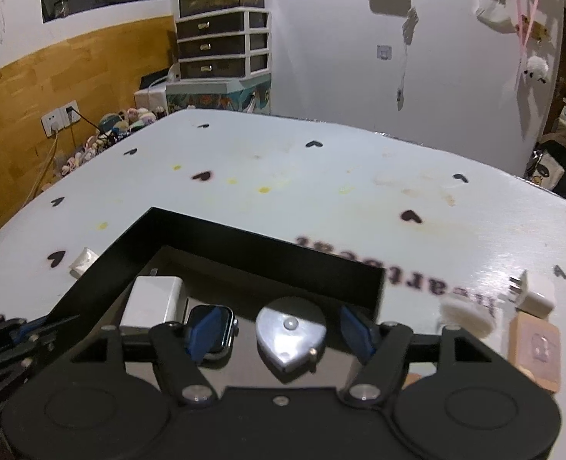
lens-to-spot at pixel column 392, row 47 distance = 811 mm
the spot at pixel column 442, row 17 vs the spot at pixel column 484, row 315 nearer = the spot at pixel column 484, row 315
the spot at pixel column 216, row 126 camera range = 548 mm
camera-to-spot at pixel column 156, row 127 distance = 578 mm
depth to the spot at pixel column 217, row 178 = 388 mm
true distance the spot at pixel column 216, row 126 to the spot at pixel column 392, row 47 = 729 mm
the spot at pixel column 67, row 179 observed depth = 423 mm
